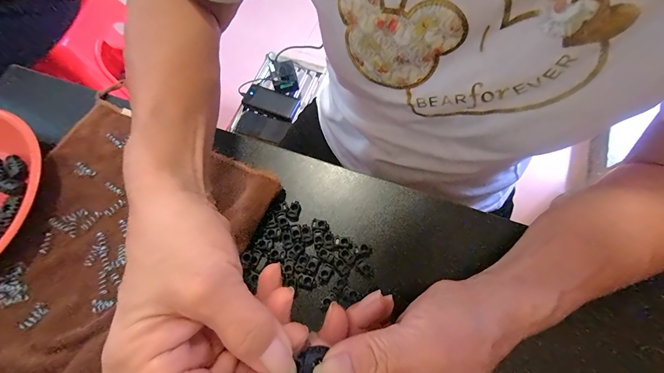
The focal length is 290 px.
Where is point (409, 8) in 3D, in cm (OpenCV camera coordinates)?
(5.5, -12.6, 20.6)

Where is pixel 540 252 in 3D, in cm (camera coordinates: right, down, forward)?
(14.3, 4.6, 20.0)

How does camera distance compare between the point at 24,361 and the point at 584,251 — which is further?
the point at 24,361

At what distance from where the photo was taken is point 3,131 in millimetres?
290

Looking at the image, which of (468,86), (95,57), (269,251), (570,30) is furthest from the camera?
(95,57)

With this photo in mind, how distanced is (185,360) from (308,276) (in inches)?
4.89

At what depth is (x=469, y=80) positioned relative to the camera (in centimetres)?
22.3

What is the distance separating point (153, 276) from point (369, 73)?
222 mm

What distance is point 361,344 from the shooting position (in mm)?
150

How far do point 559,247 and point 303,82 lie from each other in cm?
78.5

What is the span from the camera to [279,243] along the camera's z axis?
254 millimetres

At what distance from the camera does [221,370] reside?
0.147 m

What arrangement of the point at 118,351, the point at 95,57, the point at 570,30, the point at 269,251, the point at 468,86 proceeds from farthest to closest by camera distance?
the point at 95,57, the point at 269,251, the point at 468,86, the point at 570,30, the point at 118,351

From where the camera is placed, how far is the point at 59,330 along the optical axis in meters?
0.237

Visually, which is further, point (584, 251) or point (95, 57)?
point (95, 57)

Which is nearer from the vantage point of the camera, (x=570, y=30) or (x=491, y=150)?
(x=570, y=30)

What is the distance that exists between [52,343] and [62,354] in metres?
0.014

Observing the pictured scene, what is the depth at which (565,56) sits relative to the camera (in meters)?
0.187

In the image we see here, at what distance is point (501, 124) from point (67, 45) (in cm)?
102.7

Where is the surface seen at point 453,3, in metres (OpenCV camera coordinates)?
(0.081, -0.123, 0.195)

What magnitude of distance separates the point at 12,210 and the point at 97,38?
80.7 cm

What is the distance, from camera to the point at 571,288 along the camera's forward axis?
6.86 inches

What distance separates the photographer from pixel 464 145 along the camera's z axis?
275mm
